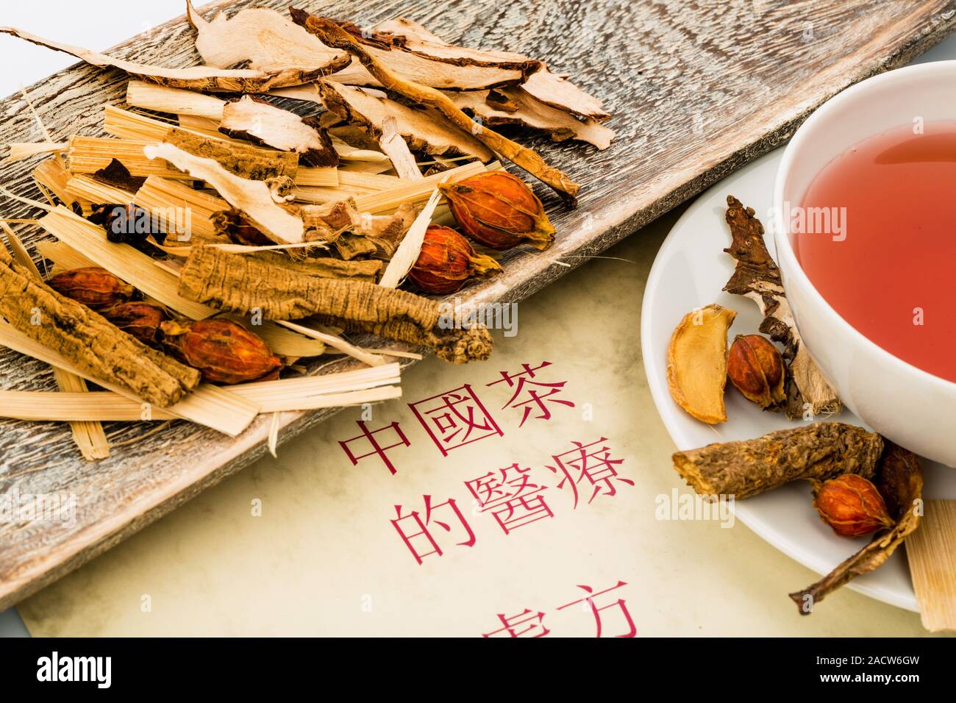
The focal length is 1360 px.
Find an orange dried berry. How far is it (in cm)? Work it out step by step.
Pixel: (499, 210)
Edge pixels: (439, 184), (554, 234)
Apparent size = √((554 - 439)² + (234 - 184)²) = 125 px
True size ≈ 3.1 cm
Depth = focal length × true size / apparent size = 1360 × 3.1 / 125 = 33.7 cm
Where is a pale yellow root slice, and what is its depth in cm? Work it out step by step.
Pixel: (700, 362)
Edge pixels: (697, 418), (704, 307)
Apparent size = √((704 - 697)² + (418 - 307)²) = 111 px
True size ≈ 2.6 cm
Depth = focal length × true size / apparent size = 1360 × 2.6 / 111 = 31.9 cm
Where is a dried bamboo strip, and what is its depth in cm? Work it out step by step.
Pixel: (121, 261)
Edge pixels: (47, 213), (211, 315)
Apparent size = √((211 - 47)² + (315 - 213)²) = 193 px
True size ≈ 4.7 cm
Depth = focal length × true size / apparent size = 1360 × 4.7 / 193 = 33.1 cm
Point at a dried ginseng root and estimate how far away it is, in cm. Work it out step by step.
Pixel: (325, 301)
Edge pixels: (182, 270), (491, 344)
Apparent size = √((491 - 182)² + (344 - 270)²) = 318 px
True size ≈ 7.4 cm
Depth = focal length × true size / apparent size = 1360 × 7.4 / 318 = 31.6 cm
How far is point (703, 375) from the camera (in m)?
0.314
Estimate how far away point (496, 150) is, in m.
0.360
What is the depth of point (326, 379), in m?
0.318
